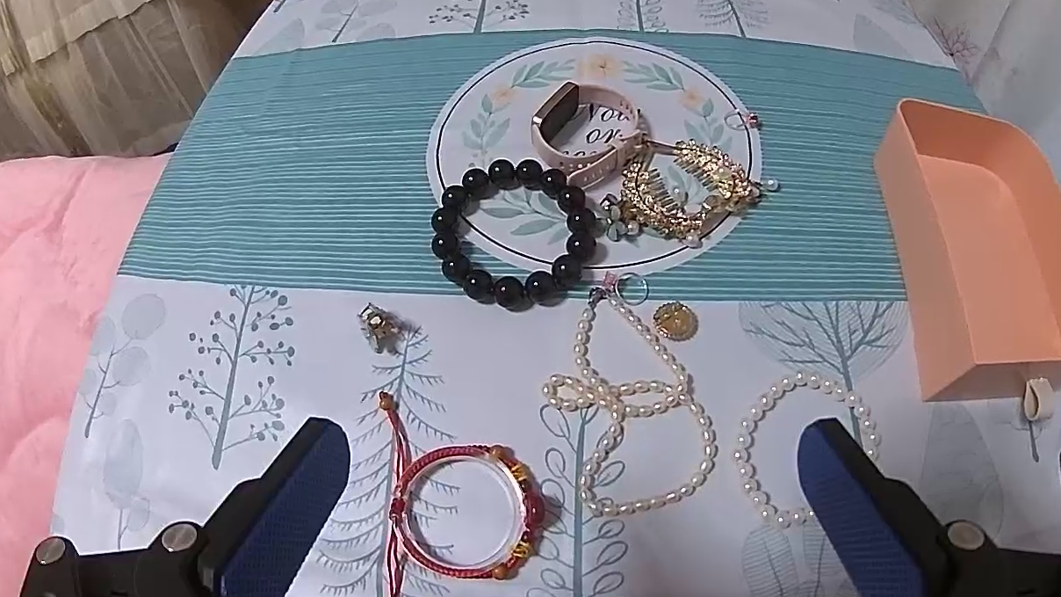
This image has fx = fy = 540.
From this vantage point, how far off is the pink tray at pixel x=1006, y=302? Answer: Its depth is about 25.3 centimetres.
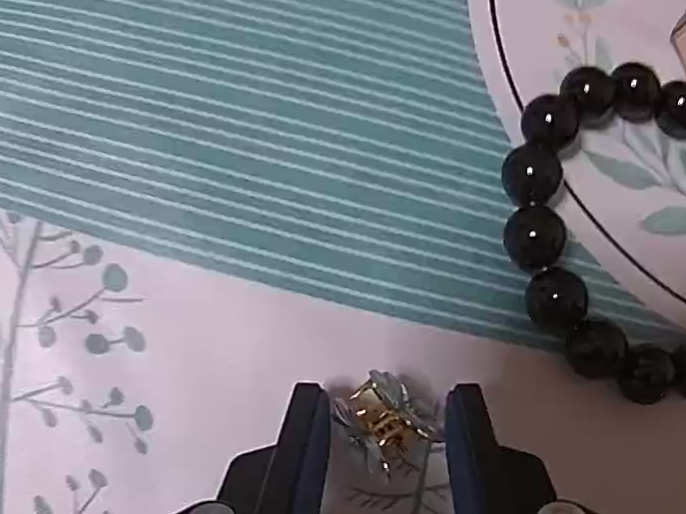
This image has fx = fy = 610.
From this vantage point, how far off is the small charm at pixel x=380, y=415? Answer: Its depth is about 13.3 centimetres.
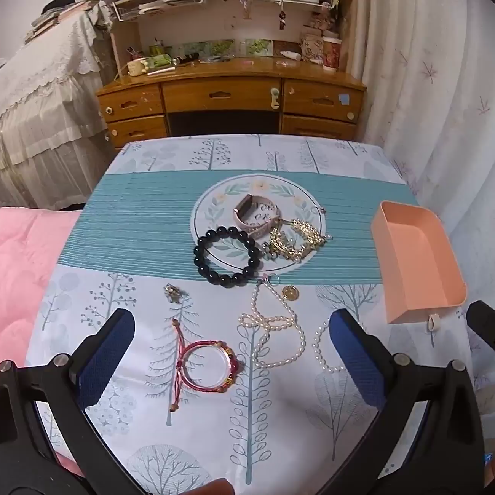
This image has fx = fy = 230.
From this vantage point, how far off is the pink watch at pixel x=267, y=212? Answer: Its depth is about 36.1 centimetres.
